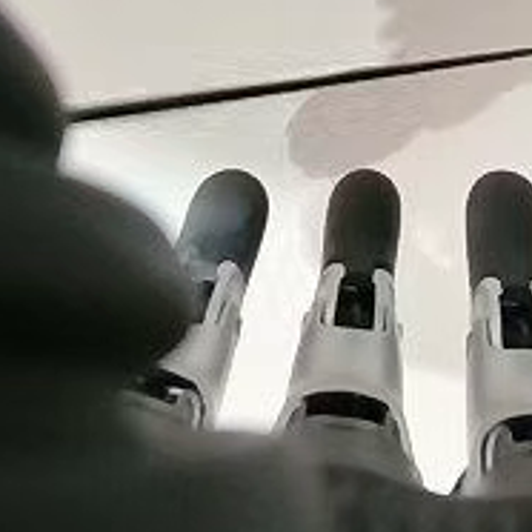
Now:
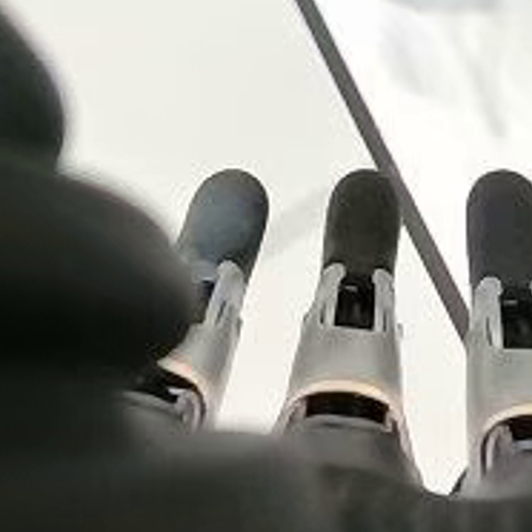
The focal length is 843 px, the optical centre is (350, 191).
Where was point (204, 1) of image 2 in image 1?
out of view
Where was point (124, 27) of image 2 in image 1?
out of view
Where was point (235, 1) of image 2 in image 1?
out of view
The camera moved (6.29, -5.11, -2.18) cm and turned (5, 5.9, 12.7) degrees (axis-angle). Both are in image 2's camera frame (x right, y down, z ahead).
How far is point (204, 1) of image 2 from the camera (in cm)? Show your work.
Same point in image 1: out of view, so can't triangulate
Estimated depth ~ 44.0 cm
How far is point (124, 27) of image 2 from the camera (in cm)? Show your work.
Same point in image 1: out of view, so can't triangulate
Estimated depth ~ 37.9 cm
